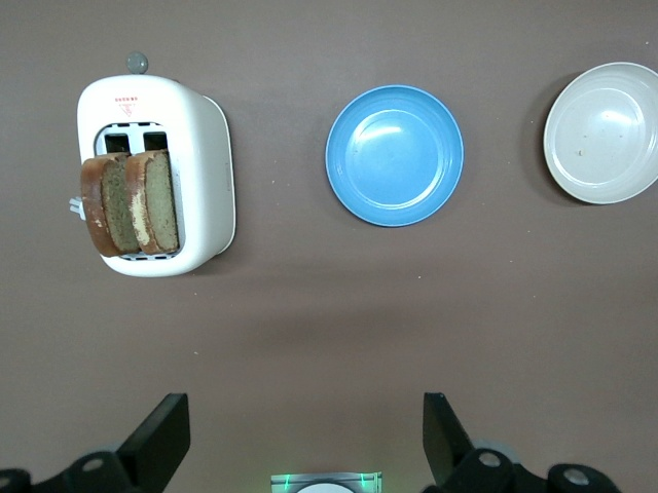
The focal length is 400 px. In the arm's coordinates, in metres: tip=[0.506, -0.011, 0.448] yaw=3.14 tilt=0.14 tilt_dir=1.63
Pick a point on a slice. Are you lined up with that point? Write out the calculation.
Slice: pixel (147, 168)
Spot straight below the gripper: (323, 225)
Offset right in the image ~ -0.164 m
Offset up in the image ~ 0.093 m
Image right, in the arm's axes = (cos(yaw), sin(yaw)) = (cos(3.14), sin(3.14)) = (-1.000, 0.002)
Image up, in the arm's axes = (-sin(yaw), cos(yaw)) = (-0.002, -1.000)
Move = offset right * image right + offset up * image up = -0.164 * (-1.000, 0.002) + 0.093 * (-0.002, -1.000) = (0.164, -0.093) m
Target = tip + move = (0.506, -0.011) + (0.164, -0.093) = (0.670, -0.104) m
Length of the move = sqrt(0.164**2 + (-0.093)**2) = 0.189 m
Lined up (within 0.02 m)? 0.189 >= 0.02, so no
